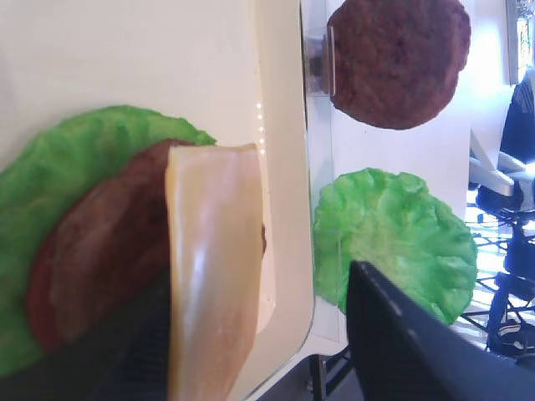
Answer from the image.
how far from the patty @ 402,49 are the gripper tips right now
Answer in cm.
~17.6 centimeters.
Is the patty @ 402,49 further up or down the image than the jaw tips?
Up.
